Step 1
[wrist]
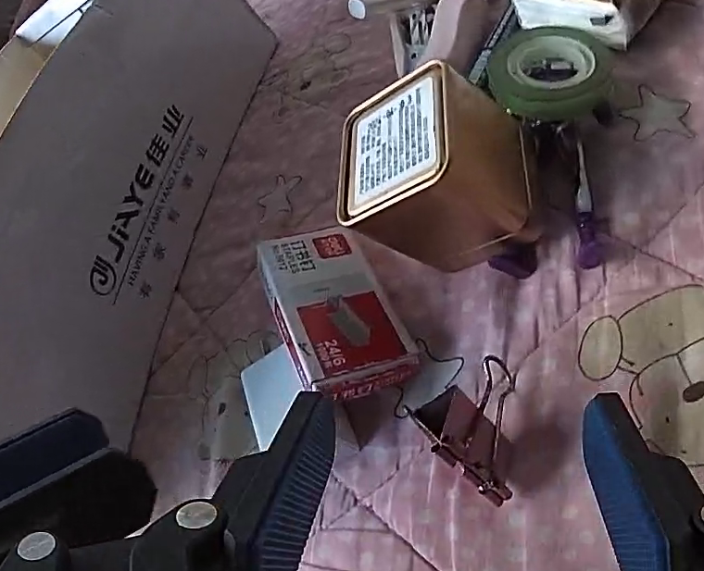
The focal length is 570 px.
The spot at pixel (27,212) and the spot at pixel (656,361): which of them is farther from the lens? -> the spot at pixel (27,212)
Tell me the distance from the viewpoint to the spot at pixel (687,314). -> 0.149 m
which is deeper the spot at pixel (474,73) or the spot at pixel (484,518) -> the spot at pixel (474,73)
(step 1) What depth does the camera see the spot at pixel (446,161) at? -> 0.152 m
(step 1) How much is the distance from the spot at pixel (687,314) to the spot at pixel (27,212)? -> 0.252 m
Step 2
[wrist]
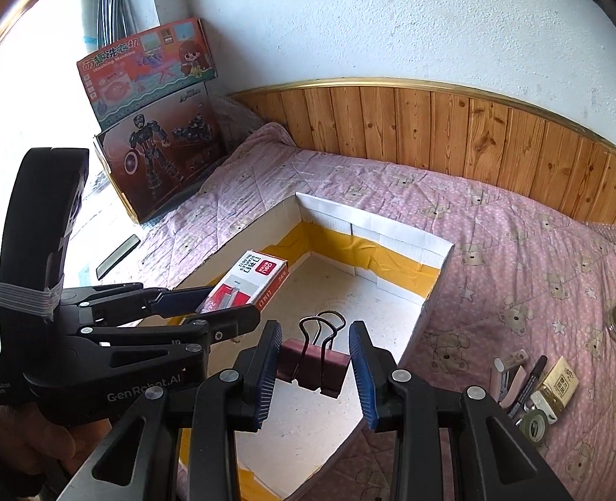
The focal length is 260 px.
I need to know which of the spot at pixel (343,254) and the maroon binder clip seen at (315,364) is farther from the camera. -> the spot at pixel (343,254)
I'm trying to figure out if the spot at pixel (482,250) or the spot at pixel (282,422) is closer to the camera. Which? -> the spot at pixel (282,422)
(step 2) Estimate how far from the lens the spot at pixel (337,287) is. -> 0.368 m
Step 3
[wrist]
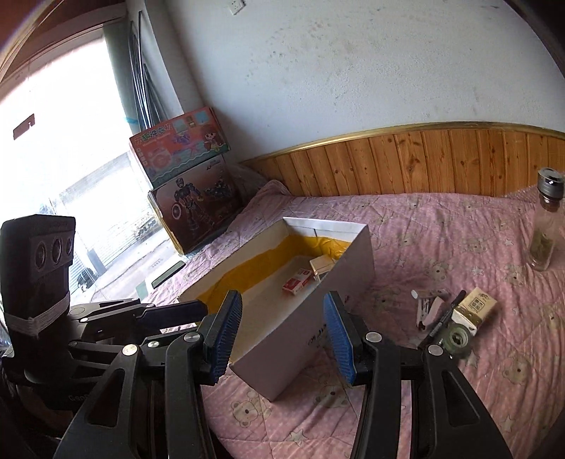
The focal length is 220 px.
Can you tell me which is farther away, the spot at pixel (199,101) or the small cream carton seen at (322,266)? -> the spot at pixel (199,101)
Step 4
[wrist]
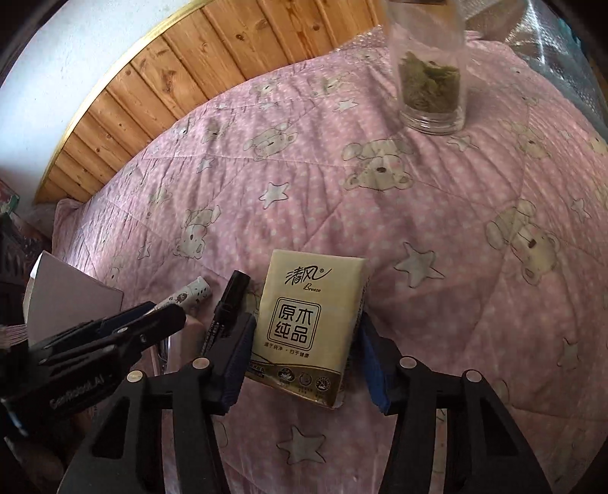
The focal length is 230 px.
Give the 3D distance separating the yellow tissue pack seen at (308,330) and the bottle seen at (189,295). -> 0.107 m
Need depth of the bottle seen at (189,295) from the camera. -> 0.162 m
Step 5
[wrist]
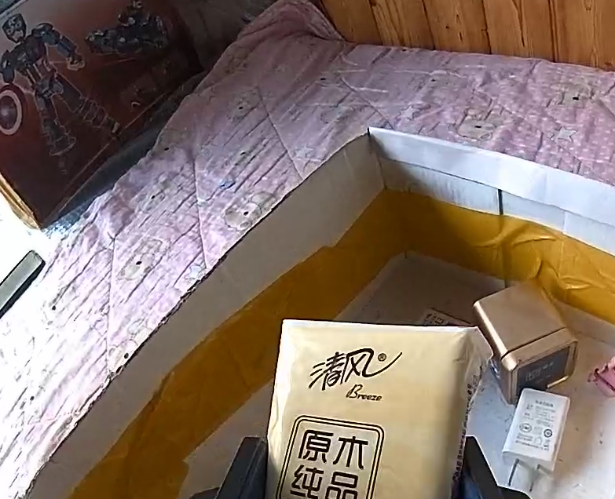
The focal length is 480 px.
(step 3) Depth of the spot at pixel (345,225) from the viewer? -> 0.389 m
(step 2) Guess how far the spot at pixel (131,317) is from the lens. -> 0.138 m
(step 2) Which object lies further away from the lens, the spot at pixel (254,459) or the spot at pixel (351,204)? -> the spot at pixel (351,204)
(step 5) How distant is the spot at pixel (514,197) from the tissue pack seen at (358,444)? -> 0.197 m
